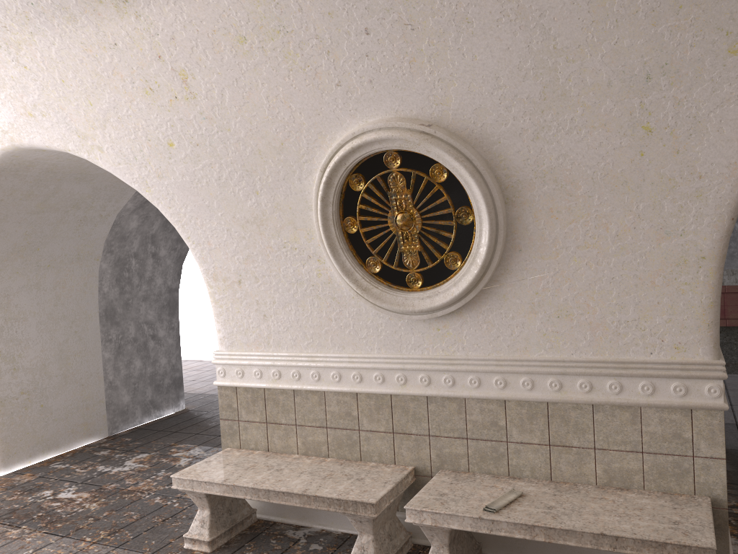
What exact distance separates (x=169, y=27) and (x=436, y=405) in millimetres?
2755

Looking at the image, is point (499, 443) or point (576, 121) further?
point (499, 443)

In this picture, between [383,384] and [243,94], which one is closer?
[243,94]

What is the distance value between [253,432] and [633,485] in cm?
258

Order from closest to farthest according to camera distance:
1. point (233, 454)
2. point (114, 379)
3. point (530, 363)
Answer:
point (530, 363)
point (233, 454)
point (114, 379)

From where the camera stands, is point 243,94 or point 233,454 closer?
point 243,94

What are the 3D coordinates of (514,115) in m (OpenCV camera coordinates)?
(0.77, -0.85, 3.35)

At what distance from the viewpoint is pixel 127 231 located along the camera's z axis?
23.6ft

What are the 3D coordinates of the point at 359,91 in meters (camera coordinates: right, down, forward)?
(-0.05, -1.04, 3.58)

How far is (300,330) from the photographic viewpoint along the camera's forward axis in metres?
4.43

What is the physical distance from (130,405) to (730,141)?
669cm

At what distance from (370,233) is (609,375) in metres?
1.75

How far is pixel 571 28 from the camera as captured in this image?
3007 millimetres

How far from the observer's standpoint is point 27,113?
179 inches

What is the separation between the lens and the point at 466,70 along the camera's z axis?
330cm

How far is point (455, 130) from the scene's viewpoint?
3.52m

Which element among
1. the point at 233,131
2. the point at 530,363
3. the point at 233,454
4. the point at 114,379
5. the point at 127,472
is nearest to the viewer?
the point at 530,363

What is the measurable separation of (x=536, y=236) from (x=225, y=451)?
2732 millimetres

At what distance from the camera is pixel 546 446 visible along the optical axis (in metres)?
3.74

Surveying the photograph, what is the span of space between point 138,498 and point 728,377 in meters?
7.14

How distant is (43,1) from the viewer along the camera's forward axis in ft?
12.2

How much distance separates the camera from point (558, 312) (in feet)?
12.0

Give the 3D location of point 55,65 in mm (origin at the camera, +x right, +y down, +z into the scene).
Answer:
(-2018, -1363, 4119)
